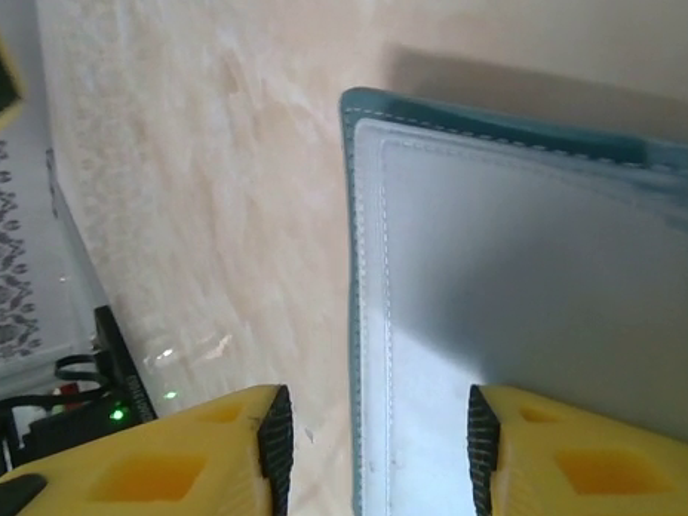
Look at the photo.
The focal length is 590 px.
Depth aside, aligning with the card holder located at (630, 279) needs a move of 3.1 cm to the right and 3.1 cm up.
